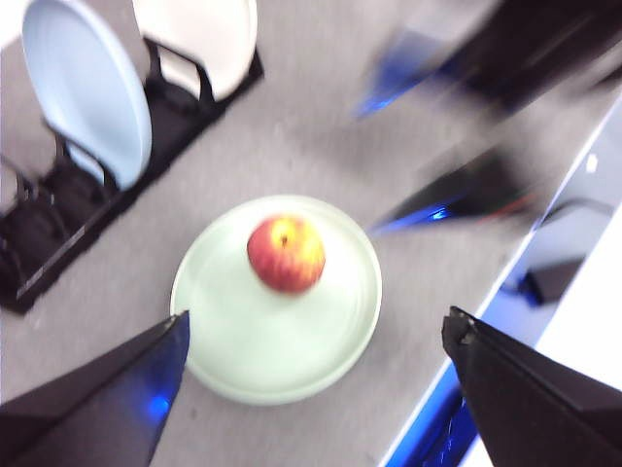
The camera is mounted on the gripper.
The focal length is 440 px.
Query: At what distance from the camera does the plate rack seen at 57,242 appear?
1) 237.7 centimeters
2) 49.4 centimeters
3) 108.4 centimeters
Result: 2)
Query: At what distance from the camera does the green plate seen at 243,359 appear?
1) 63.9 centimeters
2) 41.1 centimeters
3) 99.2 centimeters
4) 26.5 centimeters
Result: 2)
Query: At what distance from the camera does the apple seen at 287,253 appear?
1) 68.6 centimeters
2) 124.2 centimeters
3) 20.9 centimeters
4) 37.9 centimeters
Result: 4)
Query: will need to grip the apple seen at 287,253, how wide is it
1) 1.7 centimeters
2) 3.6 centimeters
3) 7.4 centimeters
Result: 3)
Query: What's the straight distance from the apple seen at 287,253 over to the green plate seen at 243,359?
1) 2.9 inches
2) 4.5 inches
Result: 2)
